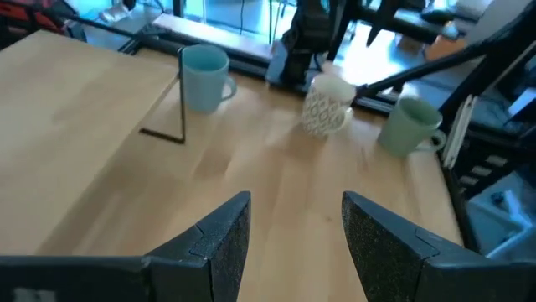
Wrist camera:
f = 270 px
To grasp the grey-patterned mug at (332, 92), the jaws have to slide right.
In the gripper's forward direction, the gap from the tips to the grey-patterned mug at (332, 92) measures 0.41 metres.
